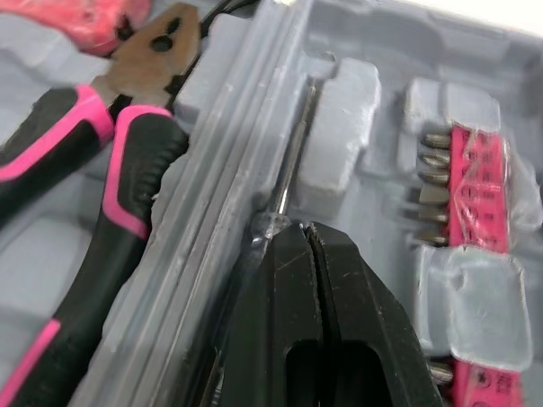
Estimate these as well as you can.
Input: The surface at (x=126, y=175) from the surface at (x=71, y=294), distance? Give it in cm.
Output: approx. 3.5 cm
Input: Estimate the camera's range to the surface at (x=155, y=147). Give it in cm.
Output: approx. 10.8 cm
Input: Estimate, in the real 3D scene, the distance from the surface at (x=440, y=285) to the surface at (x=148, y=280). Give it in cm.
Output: approx. 7.7 cm
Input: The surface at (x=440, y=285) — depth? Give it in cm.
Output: approx. 9.4 cm
